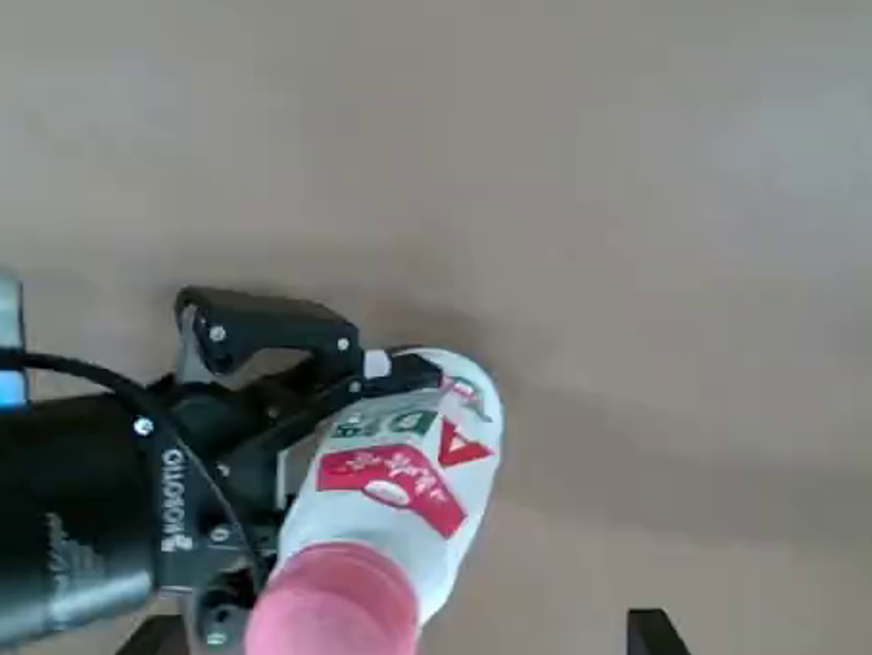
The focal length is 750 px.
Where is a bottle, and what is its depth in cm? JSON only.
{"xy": [383, 521], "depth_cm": 20.1}
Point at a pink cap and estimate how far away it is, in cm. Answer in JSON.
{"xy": [331, 640], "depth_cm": 17.4}
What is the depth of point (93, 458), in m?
0.217
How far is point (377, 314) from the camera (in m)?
0.357
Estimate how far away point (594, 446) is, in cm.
35.9
